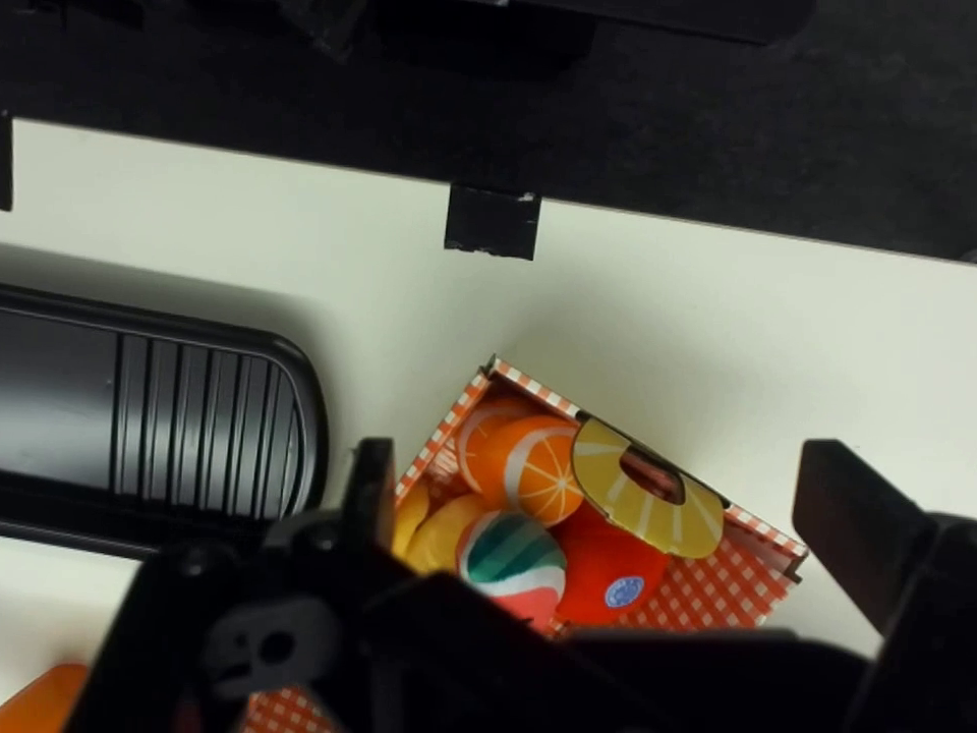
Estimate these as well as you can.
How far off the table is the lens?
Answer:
Approx. 412 millimetres.
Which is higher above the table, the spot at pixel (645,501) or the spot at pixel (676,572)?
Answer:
The spot at pixel (645,501).
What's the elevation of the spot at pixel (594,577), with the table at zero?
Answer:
Approx. 88 millimetres.
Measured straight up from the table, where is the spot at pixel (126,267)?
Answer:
Approx. 0 millimetres.
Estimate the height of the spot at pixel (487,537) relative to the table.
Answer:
Approx. 137 millimetres.
